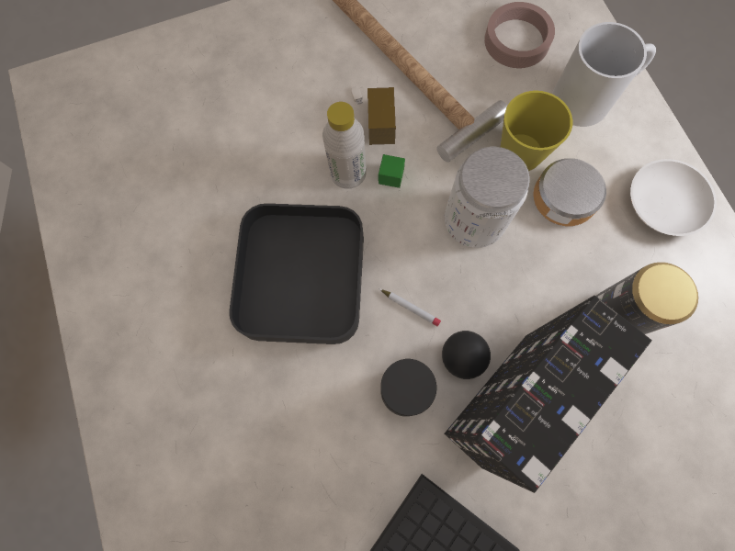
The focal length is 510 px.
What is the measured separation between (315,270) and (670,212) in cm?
47.1

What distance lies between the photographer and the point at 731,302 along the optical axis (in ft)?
2.094

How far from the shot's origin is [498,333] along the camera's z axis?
25.00 inches

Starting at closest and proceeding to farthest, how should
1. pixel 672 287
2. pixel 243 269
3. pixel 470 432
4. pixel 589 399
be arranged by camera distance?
1. pixel 589 399
2. pixel 470 432
3. pixel 672 287
4. pixel 243 269

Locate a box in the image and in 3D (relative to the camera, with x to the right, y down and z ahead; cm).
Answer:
(548,393), at (14.5, 9.4, 40.8)

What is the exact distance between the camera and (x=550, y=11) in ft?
2.515

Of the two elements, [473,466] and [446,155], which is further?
[446,155]

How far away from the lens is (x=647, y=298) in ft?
1.702

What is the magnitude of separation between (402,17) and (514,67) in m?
0.184

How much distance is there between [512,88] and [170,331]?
1.893ft

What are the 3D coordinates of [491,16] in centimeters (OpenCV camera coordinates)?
(17.9, -37.6, 73.8)

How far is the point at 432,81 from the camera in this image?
0.709 m

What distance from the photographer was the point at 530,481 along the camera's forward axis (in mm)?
390

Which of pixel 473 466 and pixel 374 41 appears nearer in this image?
pixel 473 466

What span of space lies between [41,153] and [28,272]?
34.09 inches

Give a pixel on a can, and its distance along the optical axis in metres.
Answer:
(653, 297), 0.519 metres

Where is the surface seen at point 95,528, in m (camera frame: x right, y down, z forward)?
(-0.660, 0.614, 1.234)

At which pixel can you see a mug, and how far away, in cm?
(607, 58), 68.3 cm

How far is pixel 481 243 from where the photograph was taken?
64.6 centimetres

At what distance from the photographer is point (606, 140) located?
0.705 meters

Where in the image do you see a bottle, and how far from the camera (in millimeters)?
(344, 146), 594 millimeters
